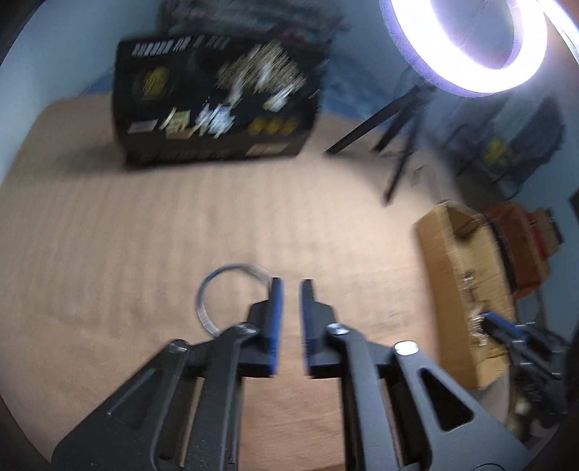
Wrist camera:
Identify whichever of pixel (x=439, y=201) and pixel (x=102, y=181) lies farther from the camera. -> Pixel (x=439, y=201) is further away.
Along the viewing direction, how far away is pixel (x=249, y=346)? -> Roughly 6.8cm from the viewpoint.
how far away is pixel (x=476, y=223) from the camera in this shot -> Roughly 30.5cm from the viewpoint.
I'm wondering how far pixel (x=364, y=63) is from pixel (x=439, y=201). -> Close to 138.0cm.
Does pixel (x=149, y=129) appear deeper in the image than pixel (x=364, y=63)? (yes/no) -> No
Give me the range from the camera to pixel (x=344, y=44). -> Depth: 107.0cm.
